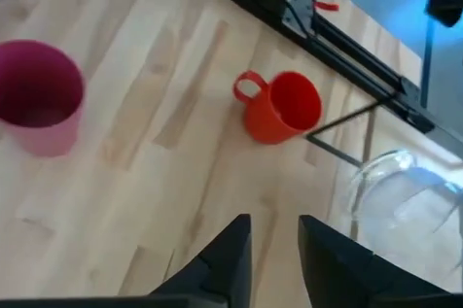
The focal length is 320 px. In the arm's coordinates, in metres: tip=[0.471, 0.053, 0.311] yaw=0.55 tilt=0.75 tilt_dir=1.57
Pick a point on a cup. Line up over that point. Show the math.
Cup: pixel (27, 78)
Spot straight below the gripper: (147, 248)
Error right in the image ~ -0.135 m
Error up in the image ~ 0.152 m
Image right, in the arm's axes = (cos(yaw), sin(yaw)) = (cos(0.55), sin(0.55)) = (0.853, 0.523)
Image up, in the arm's axes = (-sin(yaw), cos(yaw)) = (-0.523, 0.853)
Move = error right * image right + error up * image up = -0.135 * (0.853, 0.523) + 0.152 * (-0.523, 0.853) = (-0.195, 0.059) m
Goal = tip + move = (0.471, 0.053) + (-0.195, 0.059) = (0.276, 0.112) m
Distance to move = sqrt((-0.195)**2 + 0.059**2) = 0.204 m
Already lined up (within 0.02 m)? 0.204 >= 0.02, so no
